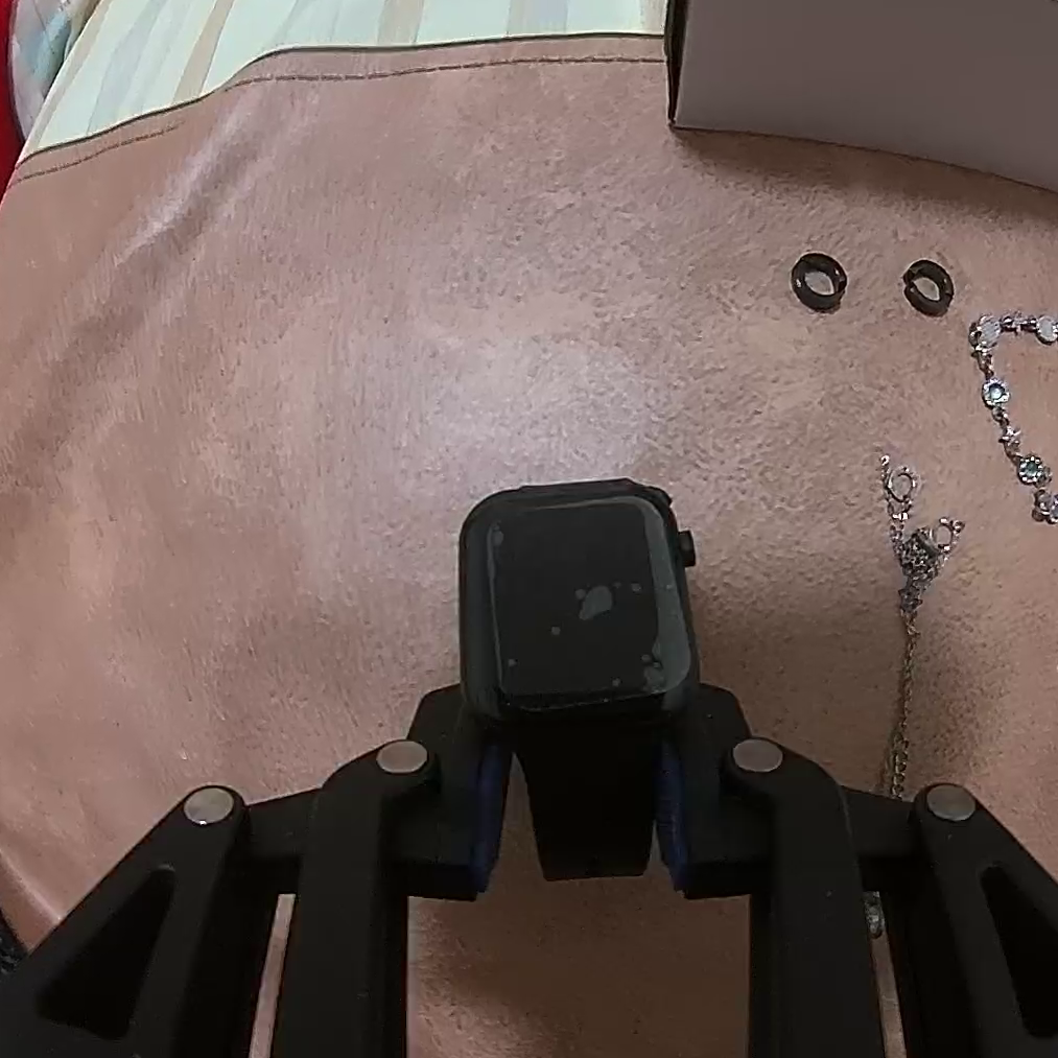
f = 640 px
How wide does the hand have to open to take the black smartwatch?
0.032 m

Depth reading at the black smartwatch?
0.084 m

